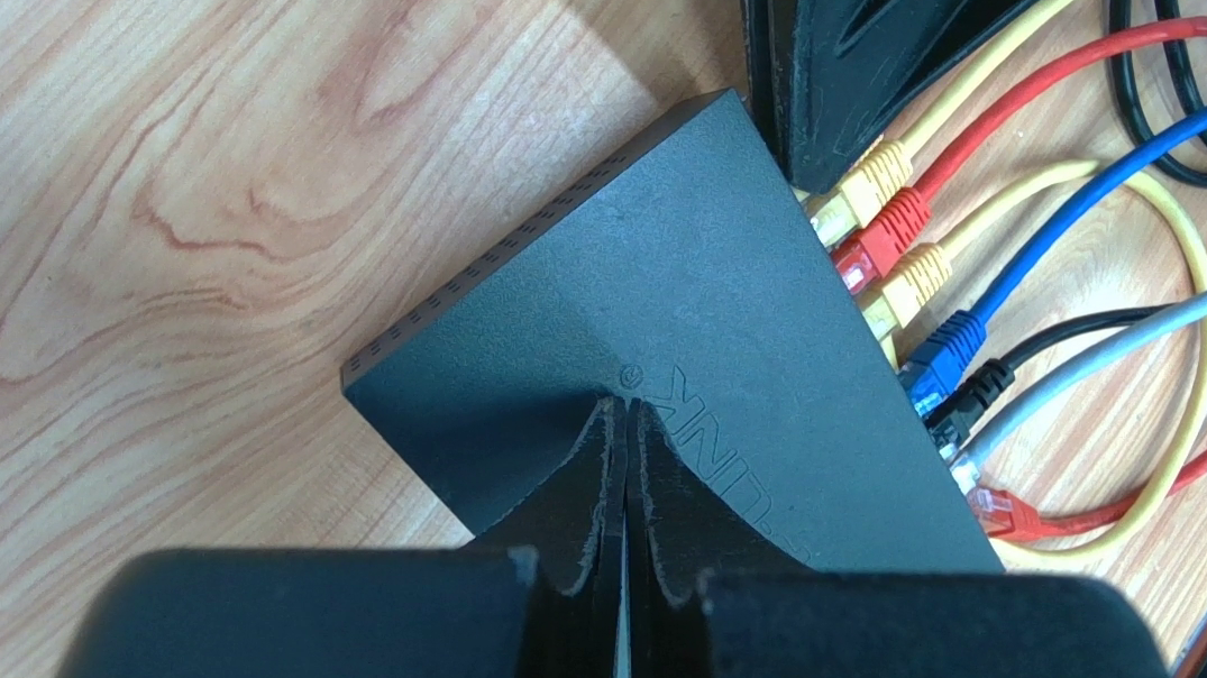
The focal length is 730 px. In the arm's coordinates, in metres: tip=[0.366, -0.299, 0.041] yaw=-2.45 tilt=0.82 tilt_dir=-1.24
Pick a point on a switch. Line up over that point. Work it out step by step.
Switch: pixel (660, 292)
Going straight down, the gripper lands at: (583, 393)
Offset right in the picture ~ 0.009 m
Offset up in the picture ~ 0.026 m
Picture right, in the arm's axes = (cos(yaw), sin(yaw)) = (cos(-2.45), sin(-2.45)) = (-0.770, -0.638)
Picture up, in the arm's axes = (-sin(yaw), cos(yaw)) = (0.638, -0.770)
Move = offset right * picture right + offset up * picture up = 0.009 * (-0.770, -0.638) + 0.026 * (0.638, -0.770) = (0.010, -0.026) m
Target = tip + move = (0.366, -0.299) + (0.010, -0.026) = (0.376, -0.325) m
Length of the move = sqrt(0.010**2 + (-0.026)**2) = 0.028 m
Lined up before moving (within 0.02 m)? 0.028 >= 0.02, so no
